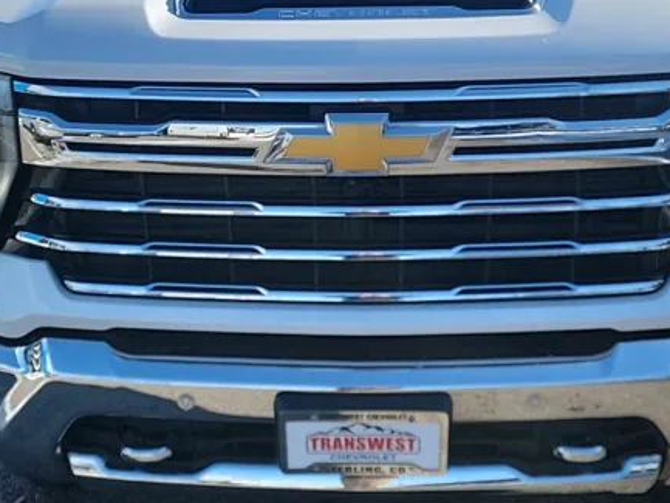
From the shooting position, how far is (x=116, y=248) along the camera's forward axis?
1.98 metres

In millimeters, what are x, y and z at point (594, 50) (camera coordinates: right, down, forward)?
(515, -398, 1823)

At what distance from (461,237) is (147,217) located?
66 centimetres

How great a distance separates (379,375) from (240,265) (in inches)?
14.4

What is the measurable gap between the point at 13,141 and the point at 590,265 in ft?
4.06

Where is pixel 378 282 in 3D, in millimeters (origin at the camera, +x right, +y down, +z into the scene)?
(91, 62, 1979)

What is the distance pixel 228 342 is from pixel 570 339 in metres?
0.71

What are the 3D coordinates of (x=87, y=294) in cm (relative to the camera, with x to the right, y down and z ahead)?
(-52, 9, 200)

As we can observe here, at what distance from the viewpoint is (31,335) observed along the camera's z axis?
203 cm

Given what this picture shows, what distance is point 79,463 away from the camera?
6.83 ft

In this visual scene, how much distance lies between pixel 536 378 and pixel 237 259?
0.65m

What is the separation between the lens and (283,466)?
200 centimetres

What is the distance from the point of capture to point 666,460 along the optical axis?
2.03 meters

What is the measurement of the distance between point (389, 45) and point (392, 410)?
731 mm

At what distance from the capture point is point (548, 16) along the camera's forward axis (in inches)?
75.7

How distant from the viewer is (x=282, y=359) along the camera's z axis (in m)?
1.97

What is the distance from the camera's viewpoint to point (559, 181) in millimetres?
1930

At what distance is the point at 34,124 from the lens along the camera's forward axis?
75.5 inches
